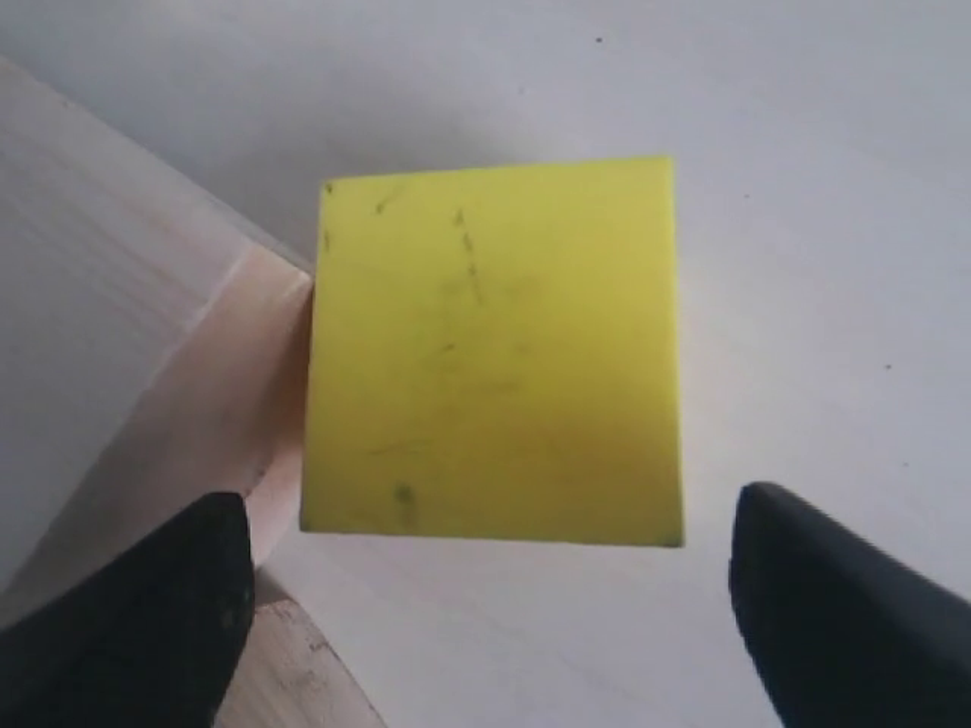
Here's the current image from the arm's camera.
In the picture from the camera on the wrist, what's the up/down difference between the large cube at (106, 304) and the gripper's direction line in centimetres? Roughly is fine. Answer in JSON. Count up as positive. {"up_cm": 4}
The gripper should point straight at the yellow cube at (493, 349). How far must it move in each in-plane direction in centimetres? Roughly is fine. Answer in JSON. Use signs: + is right and up. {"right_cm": 0, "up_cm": 3}
You're trying to reach the large cube at (106, 304). Move left or right? Answer in JSON. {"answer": "left"}
Going 2 cm along the direction the fingers point: short of the large cube at (106, 304) still? Answer in JSON. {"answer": false}
